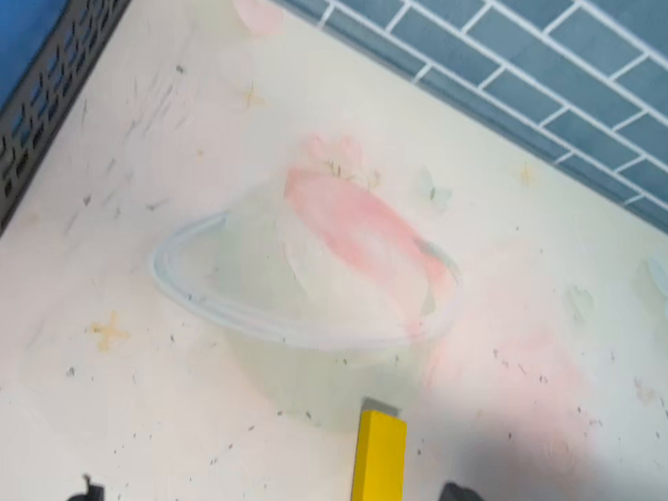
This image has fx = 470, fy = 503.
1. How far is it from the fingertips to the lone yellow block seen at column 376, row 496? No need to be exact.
25 cm
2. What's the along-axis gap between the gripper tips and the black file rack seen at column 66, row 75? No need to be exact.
24 cm
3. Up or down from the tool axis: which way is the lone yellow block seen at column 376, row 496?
down
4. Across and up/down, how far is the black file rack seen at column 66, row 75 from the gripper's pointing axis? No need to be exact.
13 cm to the left; 4 cm up
